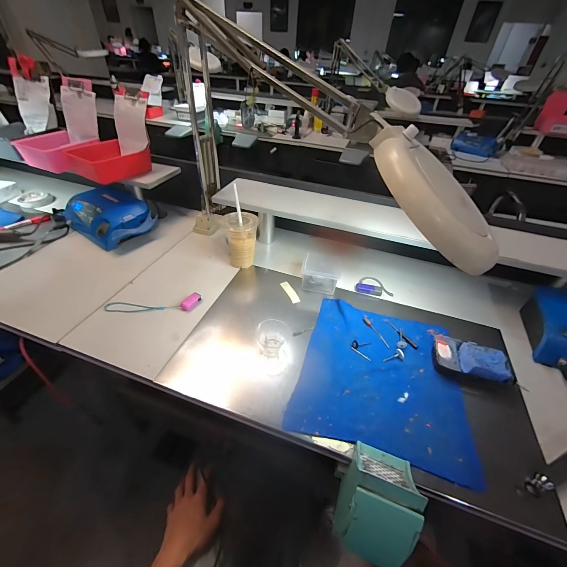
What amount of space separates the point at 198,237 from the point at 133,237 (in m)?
0.174

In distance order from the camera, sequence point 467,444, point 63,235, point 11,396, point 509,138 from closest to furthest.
1. point 467,444
2. point 11,396
3. point 63,235
4. point 509,138

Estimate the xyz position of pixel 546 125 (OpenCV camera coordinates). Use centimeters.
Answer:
(164.3, -99.1, 170.8)

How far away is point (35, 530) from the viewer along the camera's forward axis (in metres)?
0.934

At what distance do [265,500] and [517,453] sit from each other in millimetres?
722

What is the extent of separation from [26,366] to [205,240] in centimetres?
48.5

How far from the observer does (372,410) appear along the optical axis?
1.452 ft

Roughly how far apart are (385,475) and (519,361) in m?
0.396

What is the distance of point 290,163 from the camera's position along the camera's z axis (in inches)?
69.03

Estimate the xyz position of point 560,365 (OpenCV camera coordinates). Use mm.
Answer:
(519, 154, 511)

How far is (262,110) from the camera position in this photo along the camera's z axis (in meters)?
2.010

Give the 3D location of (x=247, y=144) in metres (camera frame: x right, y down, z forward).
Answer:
(-0.222, -0.846, 1.662)

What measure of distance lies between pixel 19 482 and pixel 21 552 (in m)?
0.206

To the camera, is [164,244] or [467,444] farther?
[164,244]

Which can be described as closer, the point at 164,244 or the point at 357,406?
the point at 357,406

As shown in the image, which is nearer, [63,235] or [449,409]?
[449,409]

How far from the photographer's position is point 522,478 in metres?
0.385

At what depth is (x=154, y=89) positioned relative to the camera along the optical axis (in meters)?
1.772

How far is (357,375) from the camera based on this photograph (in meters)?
0.487

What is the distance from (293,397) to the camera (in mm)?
448

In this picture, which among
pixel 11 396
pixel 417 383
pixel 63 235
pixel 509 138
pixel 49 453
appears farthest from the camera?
pixel 509 138

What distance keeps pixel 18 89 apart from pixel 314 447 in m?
1.264

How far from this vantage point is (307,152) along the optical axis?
1688 mm
